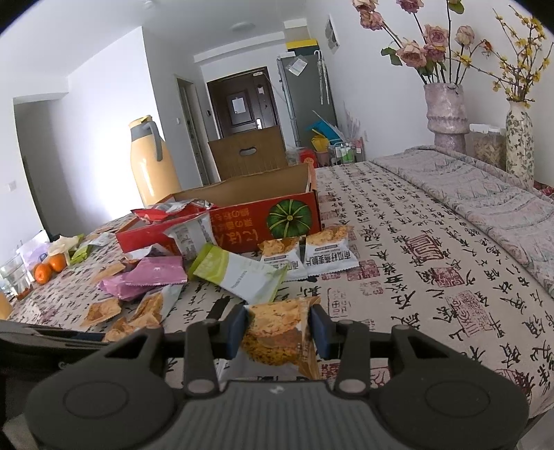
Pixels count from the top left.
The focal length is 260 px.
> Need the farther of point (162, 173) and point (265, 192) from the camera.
Point (162, 173).
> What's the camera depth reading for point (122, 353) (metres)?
Its depth is about 0.069 m.
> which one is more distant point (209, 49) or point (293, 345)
Point (209, 49), by depth.
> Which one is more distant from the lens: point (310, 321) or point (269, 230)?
Point (269, 230) is deeper.
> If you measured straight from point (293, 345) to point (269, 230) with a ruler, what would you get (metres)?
My estimate is 0.234 m.
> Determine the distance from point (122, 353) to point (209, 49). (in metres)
Close to 5.170 m.
